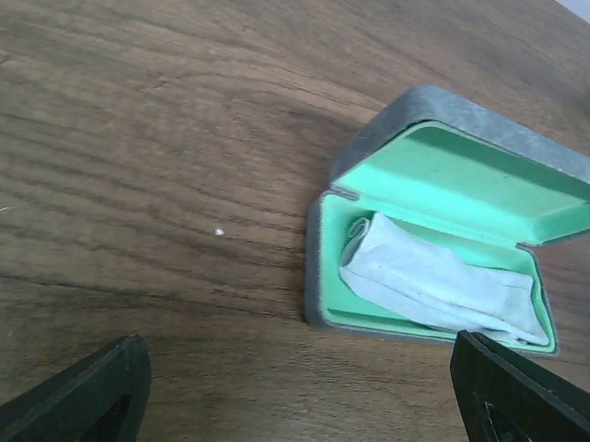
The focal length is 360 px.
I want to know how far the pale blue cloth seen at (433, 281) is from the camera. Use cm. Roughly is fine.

19cm

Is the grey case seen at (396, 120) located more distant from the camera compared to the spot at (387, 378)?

No

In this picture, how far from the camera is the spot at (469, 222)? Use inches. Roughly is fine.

8in

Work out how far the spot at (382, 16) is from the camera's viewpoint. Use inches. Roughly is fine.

12in

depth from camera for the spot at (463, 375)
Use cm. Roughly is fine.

9cm

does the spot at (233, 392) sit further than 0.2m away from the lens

No

